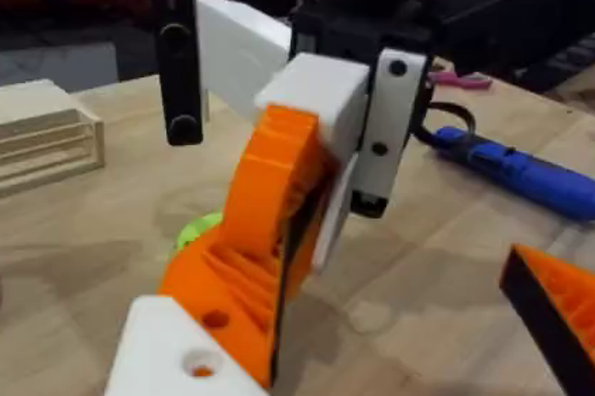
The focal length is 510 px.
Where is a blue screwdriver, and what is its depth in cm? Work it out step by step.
Location: (550, 185)
Edge pixels: (526, 197), (541, 161)
Size in pixels = √((541 − 526)² + (197 − 161)²) = 39 px
Real size ≈ 4.3 cm
Depth = focal length × real size / size in pixels = 510 × 4.3 / 39 = 56.2 cm
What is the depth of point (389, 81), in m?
0.215
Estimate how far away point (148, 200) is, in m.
0.485
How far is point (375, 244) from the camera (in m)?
0.479
